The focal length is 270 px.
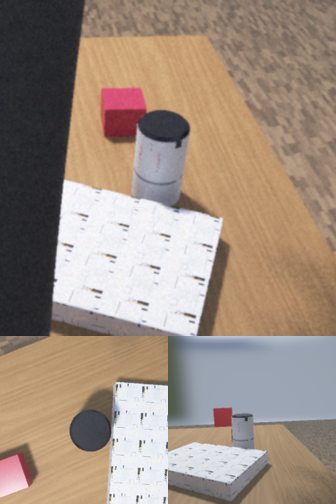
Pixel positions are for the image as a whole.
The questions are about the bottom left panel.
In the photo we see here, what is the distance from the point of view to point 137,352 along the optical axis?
547 mm

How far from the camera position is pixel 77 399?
1.759ft

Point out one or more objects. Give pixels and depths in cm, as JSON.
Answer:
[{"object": "box", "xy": [10, 475], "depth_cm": 47.1}, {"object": "can", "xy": [90, 430], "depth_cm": 41.2}]

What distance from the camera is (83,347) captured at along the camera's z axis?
0.542 meters

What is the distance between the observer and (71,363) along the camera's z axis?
0.540 meters

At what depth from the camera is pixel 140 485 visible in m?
0.498
